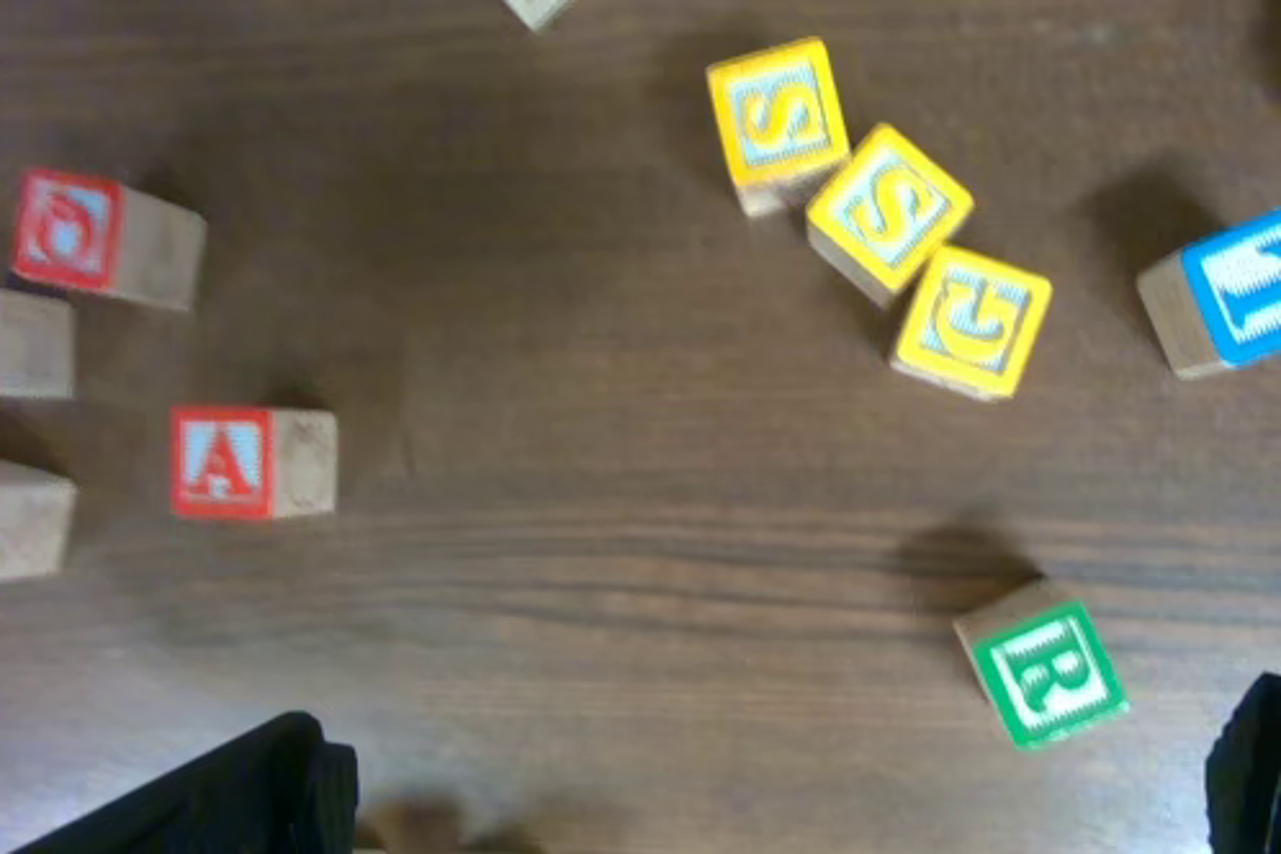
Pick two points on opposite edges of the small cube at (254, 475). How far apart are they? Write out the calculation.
True span: about 3.0 cm
Edge pixels: (254, 407), (254, 518)
Span in the image = 518 - 407 = 111 px
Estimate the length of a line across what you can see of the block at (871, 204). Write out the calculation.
True span: about 3.1 cm
Edge pixels: (836, 173), (929, 254)
Span in the image = sqrt((929 - 836)^2 + (254 - 173)^2) = 123 px
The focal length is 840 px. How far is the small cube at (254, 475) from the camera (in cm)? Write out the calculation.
Distance = focal length * true span / span in the image = 840 * 3.0 / 111 = 22.7 cm
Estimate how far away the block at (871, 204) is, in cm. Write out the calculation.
Distance = focal length * true span / span in the image = 840 * 3.1 / 123 = 21.2 cm
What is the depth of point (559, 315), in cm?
24.8
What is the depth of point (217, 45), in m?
0.256
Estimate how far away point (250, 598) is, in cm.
26.0
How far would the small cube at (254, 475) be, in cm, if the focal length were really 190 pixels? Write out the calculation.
Distance = focal length * true span / span in the image = 190 * 3.0 / 111 = 5.1 cm
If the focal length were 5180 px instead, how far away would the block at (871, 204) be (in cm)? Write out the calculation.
Distance = focal length * true span / span in the image = 5180 * 3.1 / 123 = 130.6 cm
